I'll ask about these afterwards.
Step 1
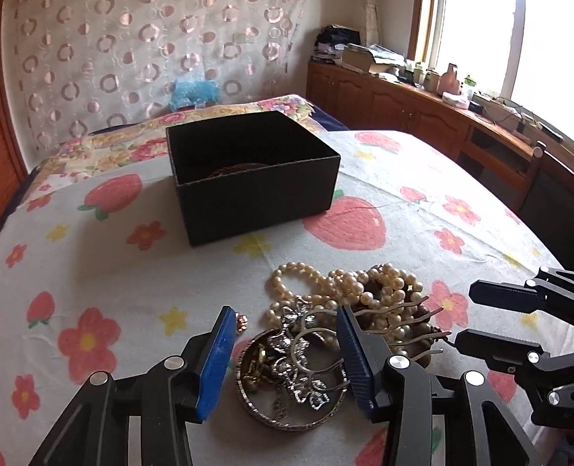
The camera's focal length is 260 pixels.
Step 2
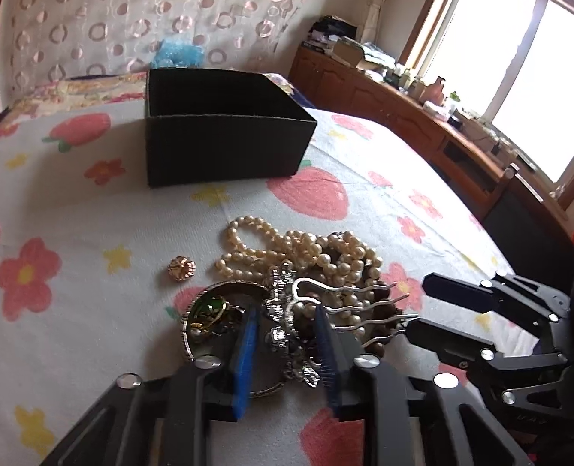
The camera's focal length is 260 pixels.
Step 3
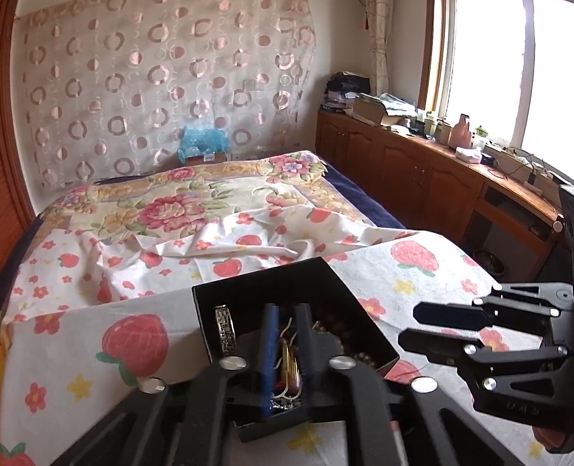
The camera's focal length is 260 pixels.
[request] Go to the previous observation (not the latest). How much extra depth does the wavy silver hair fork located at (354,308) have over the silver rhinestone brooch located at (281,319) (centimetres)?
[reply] 3
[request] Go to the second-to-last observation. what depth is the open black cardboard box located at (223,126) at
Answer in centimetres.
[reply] 16
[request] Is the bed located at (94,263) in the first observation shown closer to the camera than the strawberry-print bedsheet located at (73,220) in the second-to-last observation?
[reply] no
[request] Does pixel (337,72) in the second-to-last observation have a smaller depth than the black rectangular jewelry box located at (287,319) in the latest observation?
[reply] no
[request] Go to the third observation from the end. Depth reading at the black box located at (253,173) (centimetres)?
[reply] 17
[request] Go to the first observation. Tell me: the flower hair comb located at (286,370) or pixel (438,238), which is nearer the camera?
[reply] flower hair comb located at (286,370)
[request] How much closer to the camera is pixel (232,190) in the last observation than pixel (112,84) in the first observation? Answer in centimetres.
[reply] 25
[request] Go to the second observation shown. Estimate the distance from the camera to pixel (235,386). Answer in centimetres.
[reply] 7
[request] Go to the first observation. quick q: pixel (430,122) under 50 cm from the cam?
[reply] no
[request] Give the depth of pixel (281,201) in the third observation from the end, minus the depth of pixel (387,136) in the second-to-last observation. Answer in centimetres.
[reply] -22
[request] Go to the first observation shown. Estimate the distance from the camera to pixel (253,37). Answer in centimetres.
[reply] 161
